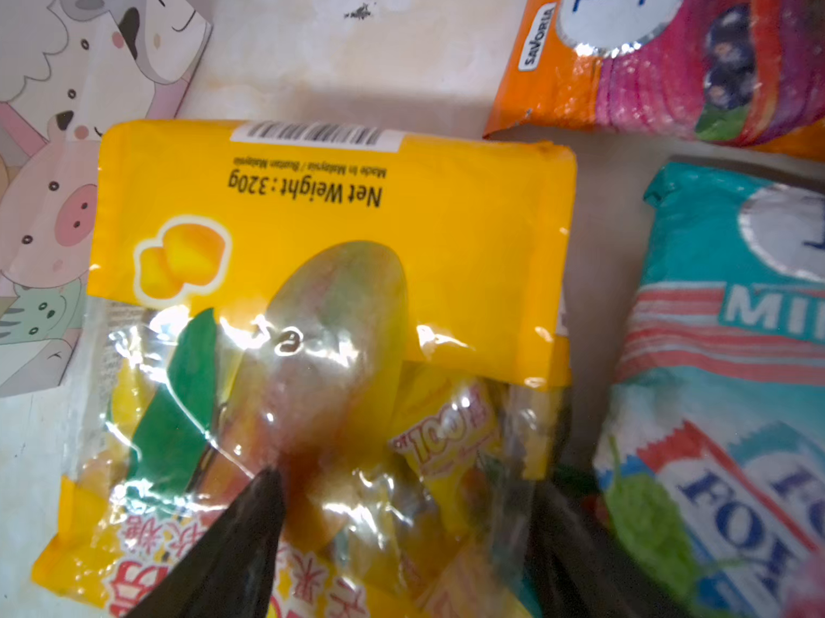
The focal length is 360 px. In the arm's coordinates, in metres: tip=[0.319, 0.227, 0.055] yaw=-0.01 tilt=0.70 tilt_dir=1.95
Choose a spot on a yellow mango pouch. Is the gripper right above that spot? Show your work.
Yellow mango pouch: pixel (327, 271)
Where the gripper would land: (405, 489)
Offset right in the picture ≈ -0.012 m
Offset up in the picture ≈ 0.050 m
Picture right, in the arm's axes = (cos(yaw), sin(yaw)) = (cos(-0.01), sin(-0.01)) = (1.000, -0.010)
Picture up, in the arm's axes = (-sin(yaw), cos(yaw)) = (0.010, 1.000)
Move = offset right × picture right + offset up × picture up = -0.012 × (1.000, -0.010) + 0.050 × (0.010, 1.000) = (-0.011, 0.050) m
Target = tip + move = (0.319, 0.227) + (-0.011, 0.050) = (0.308, 0.277) m
Distance to move = √((-0.011)² + 0.050²) = 0.051 m
Lined up (within 0.02 m)? 0.051 ≥ 0.02, so no
